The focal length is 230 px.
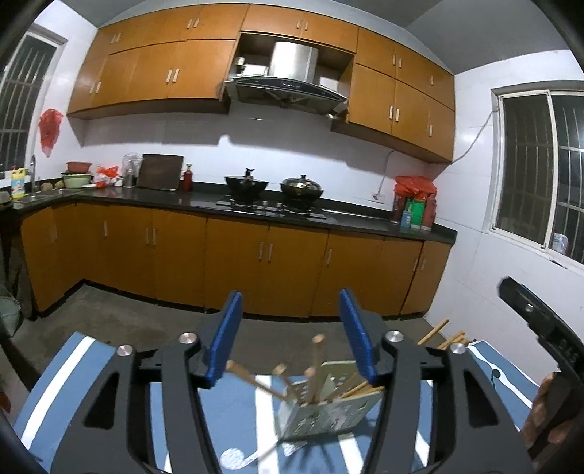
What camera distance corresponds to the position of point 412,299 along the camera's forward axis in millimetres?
1679

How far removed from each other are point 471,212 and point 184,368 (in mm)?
2051

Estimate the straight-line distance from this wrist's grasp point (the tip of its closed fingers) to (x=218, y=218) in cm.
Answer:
125.0

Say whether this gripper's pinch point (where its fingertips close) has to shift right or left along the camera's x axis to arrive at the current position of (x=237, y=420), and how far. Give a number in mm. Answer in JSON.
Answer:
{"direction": "left", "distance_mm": 88}

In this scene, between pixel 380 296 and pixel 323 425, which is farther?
pixel 380 296

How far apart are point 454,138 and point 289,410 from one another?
235.3 cm

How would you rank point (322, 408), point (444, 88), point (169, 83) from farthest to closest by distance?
1. point (444, 88)
2. point (169, 83)
3. point (322, 408)

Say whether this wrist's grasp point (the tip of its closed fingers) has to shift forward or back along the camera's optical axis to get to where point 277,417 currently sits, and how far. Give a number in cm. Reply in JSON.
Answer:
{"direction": "forward", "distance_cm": 15.9}

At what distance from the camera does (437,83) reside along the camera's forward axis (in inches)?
55.17

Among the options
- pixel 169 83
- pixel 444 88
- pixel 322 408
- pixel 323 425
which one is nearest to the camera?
pixel 322 408

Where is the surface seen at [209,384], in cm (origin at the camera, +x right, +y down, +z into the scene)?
(-2.9, 5.3, 6.4)

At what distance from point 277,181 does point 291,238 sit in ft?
2.176

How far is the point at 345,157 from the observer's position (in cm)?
186.7

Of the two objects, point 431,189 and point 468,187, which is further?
point 431,189

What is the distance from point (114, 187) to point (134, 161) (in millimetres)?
286

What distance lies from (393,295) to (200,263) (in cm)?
145.6

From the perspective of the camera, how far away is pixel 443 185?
1.767 m

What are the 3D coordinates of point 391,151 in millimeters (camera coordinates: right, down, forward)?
(964, -817, 1907)

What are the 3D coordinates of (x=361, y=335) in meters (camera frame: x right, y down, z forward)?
(0.029, 0.041, 0.084)

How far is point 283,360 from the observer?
3.877ft

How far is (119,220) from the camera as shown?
1191 millimetres

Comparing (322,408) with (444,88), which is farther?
(444,88)

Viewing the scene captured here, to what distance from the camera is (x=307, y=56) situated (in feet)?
4.281

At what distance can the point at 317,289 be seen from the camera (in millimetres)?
1520

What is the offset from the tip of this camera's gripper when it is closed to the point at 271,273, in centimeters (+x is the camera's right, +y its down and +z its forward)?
(-12.7, 20.1, 130.7)

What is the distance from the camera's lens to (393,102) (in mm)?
1427

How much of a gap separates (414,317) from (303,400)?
2047 mm
